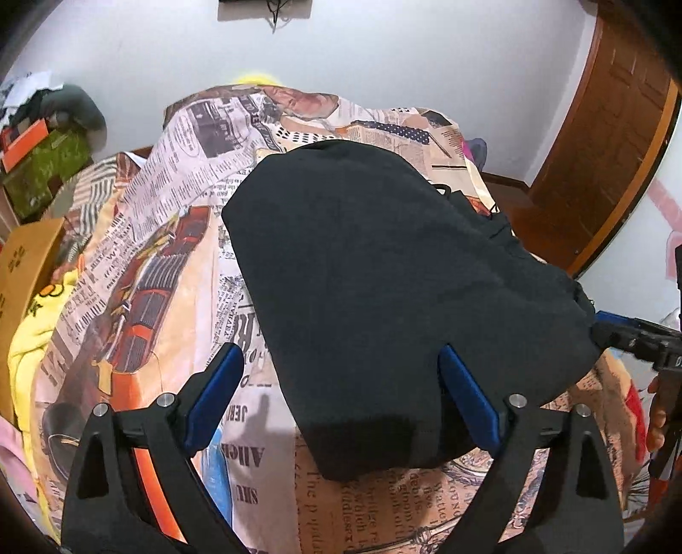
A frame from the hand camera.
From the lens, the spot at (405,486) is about 13 centimeters away.
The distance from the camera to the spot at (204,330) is 26 centimeters.
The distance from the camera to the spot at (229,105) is 40 centimeters.
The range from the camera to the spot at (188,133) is 35 centimeters.
